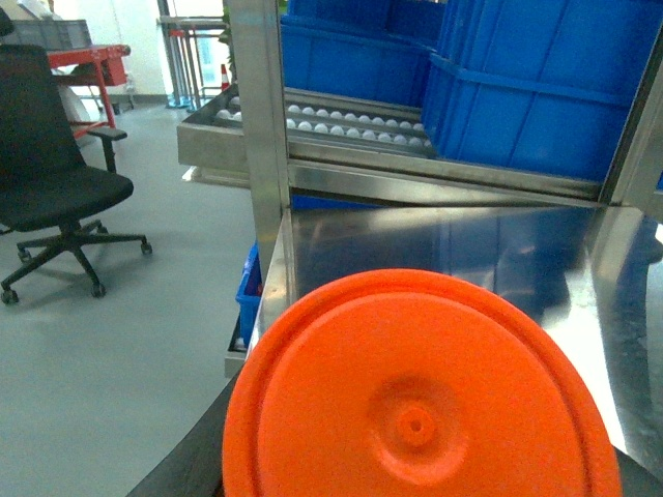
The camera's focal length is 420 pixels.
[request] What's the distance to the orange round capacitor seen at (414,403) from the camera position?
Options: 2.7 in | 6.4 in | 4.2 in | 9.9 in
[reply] 2.7 in
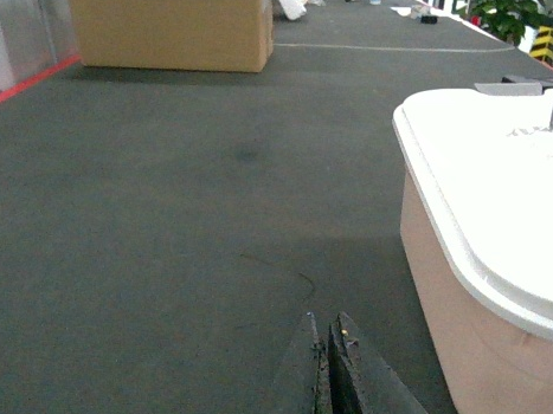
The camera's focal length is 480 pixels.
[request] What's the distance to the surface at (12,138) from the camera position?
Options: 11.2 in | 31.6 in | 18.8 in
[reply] 31.6 in
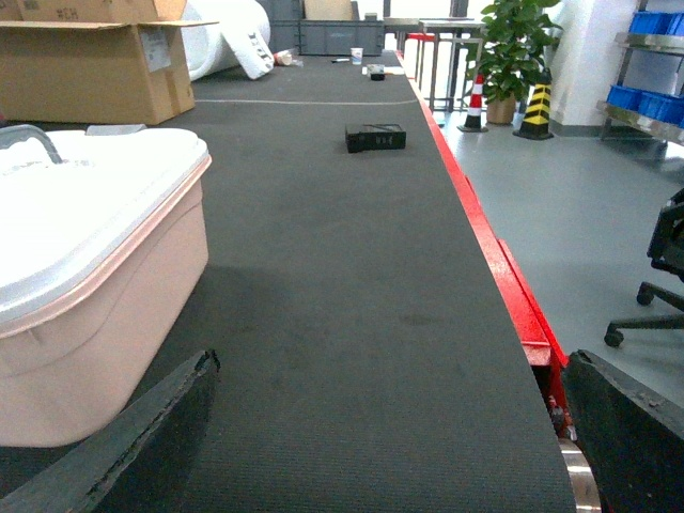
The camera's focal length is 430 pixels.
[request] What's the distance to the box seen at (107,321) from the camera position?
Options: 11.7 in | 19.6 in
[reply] 11.7 in
